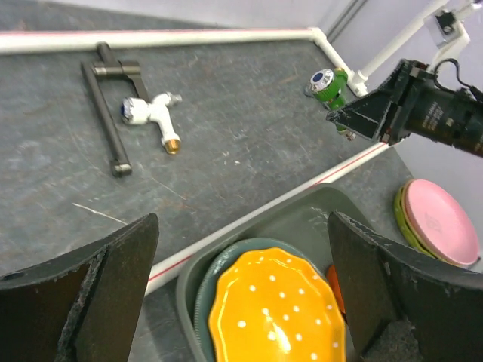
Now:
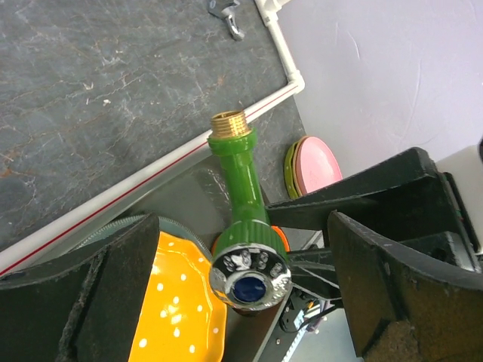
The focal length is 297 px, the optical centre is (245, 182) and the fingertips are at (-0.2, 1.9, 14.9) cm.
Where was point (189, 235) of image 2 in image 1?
[304, 257]
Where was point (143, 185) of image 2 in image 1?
[260, 214]
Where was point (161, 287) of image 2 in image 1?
[282, 295]
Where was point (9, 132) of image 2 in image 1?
[183, 183]
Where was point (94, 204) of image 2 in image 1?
[228, 227]
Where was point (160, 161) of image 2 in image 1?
[275, 201]
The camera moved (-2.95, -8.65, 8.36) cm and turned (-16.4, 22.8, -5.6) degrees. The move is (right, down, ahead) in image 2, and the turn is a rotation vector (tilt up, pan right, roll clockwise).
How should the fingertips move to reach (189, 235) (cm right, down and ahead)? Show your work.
In image 1: (304, 257)
Lens distortion: small
Corrected for the turn = (304, 257) rotated by (16.4, -22.8, 5.6) degrees = (180, 169)
Parallax in y = 169 - 235 = -66 px
Pixels from centre = 169 - 182 = -13 px
Depth = (focal length · move down - pixels from centre · move ahead) / parallax = (297 · (-8.65) - (-13) · 8.36) / (-66) = (-2569.05 - (-108.68)) / (-66) = -2460.37 / (-66) = 37.3 cm
Right of the camera = (x - centre x) · depth / focal length = (189 - 245) · 37.3 / 297 = -7.0 cm
Down from the camera = (y - centre y) · depth / focal length = (235 - 182) · 37.3 / 297 = 6.7 cm
Offset = (right, down, depth) - fingertips = (-7.0, 6.7, 37.3) - (-0.2, 1.9, 14.9) = (-6.8, 4.8, 22.4) cm
Between the fingers? no
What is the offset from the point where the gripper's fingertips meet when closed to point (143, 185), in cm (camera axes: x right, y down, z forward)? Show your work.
In image 1: (260, 214)
Lens distortion: small
Corrected for the turn = (260, 214) rotated by (16.4, -22.8, 5.6) degrees = (137, 122)
Parallax in y = 122 - 185 = -63 px
Pixels from centre = 122 - 182 = -60 px
Depth = (focal length · move down - pixels from centre · move ahead) / parallax = (297 · (-8.65) - (-60) · 8.36) / (-63) = (-2569.05 - (-501.6)) / (-63) = -2067.45 / (-63) = 32.8 cm
Right of the camera = (x - centre x) · depth / focal length = (143 - 245) · 32.8 / 297 = -11.3 cm
Down from the camera = (y - centre y) · depth / focal length = (185 - 182) · 32.8 / 297 = 0.3 cm
Offset = (right, down, depth) - fingertips = (-11.3, 0.3, 32.8) - (-0.2, 1.9, 14.9) = (-11.1, -1.6, 17.9) cm
Between the fingers? no
